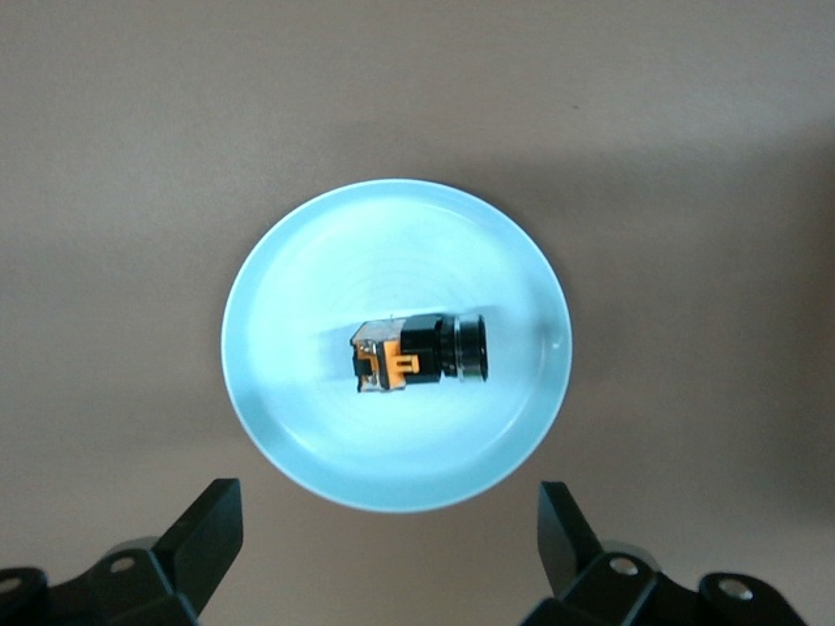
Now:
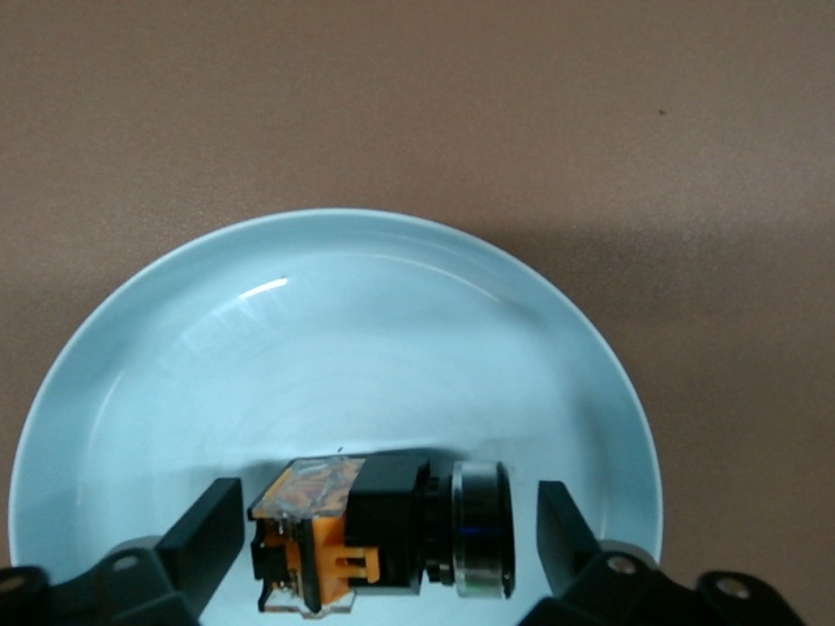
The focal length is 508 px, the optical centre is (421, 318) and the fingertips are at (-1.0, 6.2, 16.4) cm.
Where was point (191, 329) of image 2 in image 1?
[304, 250]
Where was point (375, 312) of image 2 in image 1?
[407, 235]
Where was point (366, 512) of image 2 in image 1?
[410, 339]
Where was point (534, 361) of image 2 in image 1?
[499, 259]
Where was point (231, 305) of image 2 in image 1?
[325, 236]
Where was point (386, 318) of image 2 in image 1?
[414, 239]
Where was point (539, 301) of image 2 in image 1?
[501, 226]
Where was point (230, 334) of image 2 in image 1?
[325, 251]
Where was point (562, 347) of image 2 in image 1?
[515, 249]
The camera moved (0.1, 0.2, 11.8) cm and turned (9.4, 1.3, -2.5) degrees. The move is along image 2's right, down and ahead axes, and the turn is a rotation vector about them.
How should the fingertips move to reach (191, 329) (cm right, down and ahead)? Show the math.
Match in image 1: (304, 250)
Lens distortion: small
With the camera's turn undone = (304, 250) rotated by (-9.4, -1.3, 2.5) degrees = (294, 328)
Disparity in x = 294 - 191 = 103 px
Pixels from centre = 294 - 421 = -127 px
Depth = (focal length * move right - pixels from centre * move ahead) / disparity = (508 * 0.1 - (-127) * 11.8) / 103 = (50.8 - (-1498.6)) / 103 = 1549.4 / 103 = 15.0 cm
Right of the camera = (x - centre x) * depth / focal length = (191 - 421) * 15.0 / 508 = -6.8 cm
Down from the camera = (y - centre y) * depth / focal length = (329 - 318) * 15.0 / 508 = 0.3 cm
Offset = (right, down, depth) - fingertips = (-6.8, 0.3, 15.0) - (-1.0, 6.2, 16.4) = (-5.8, -5.9, -1.4) cm
Would closing now pinch that exact spot? no
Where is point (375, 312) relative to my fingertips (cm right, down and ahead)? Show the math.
Match in image 1: (407, 235)
Lens distortion: small
With the camera's turn undone = (407, 235) rotated by (-9.4, -1.3, 2.5) degrees = (397, 318)
Disparity in x = 397 - 375 = 22 px
Pixels from centre = 397 - 421 = -24 px
Depth = (focal length * move right - pixels from centre * move ahead) / disparity = (508 * 0.1 - (-24) * 11.8) / 22 = (50.8 - (-283.2)) / 22 = 334 / 22 = 15.2 cm
Right of the camera = (x - centre x) * depth / focal length = (375 - 421) * 15.2 / 508 = -1.4 cm
Down from the camera = (y - centre y) * depth / focal length = (312 - 318) * 15.2 / 508 = -0.2 cm
Offset = (right, down, depth) - fingertips = (-1.4, -0.2, 15.2) - (-1.0, 6.2, 16.4) = (-0.4, -6.4, -1.2) cm
Would closing now pinch that exact spot? no
